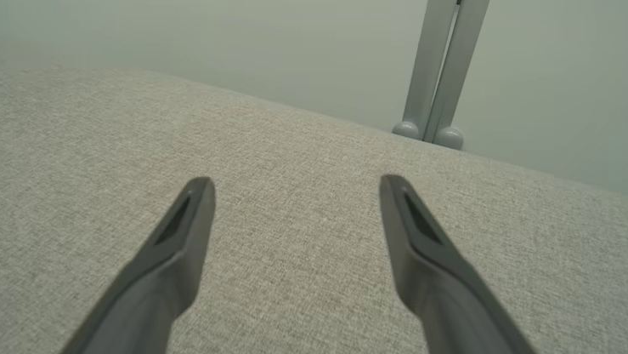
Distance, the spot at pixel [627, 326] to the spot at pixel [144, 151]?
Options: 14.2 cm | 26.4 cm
26.4 cm
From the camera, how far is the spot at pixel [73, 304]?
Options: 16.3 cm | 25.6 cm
16.3 cm
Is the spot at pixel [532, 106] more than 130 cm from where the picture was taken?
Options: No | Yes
No
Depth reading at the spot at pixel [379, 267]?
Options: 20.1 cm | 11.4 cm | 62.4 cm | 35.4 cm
20.1 cm
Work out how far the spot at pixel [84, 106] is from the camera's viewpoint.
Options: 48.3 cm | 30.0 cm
30.0 cm
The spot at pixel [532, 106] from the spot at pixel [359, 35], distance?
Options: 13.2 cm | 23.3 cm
23.3 cm
